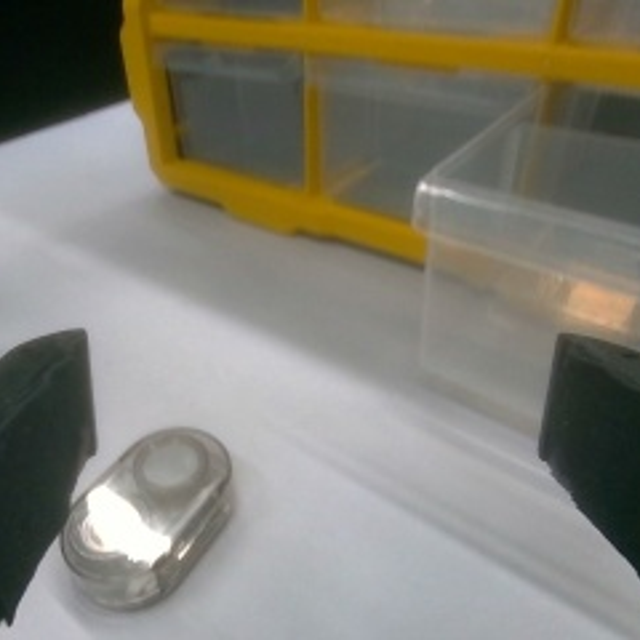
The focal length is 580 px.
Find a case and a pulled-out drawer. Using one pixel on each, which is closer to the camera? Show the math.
Case: at (148, 516), depth ≈ 18.3 cm
Pulled-out drawer: at (636, 254), depth ≈ 13.7 cm
Comparison: 13.7 < 18.3
Closer: pulled-out drawer
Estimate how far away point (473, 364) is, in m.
0.204
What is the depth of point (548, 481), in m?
0.205
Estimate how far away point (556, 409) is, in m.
0.094
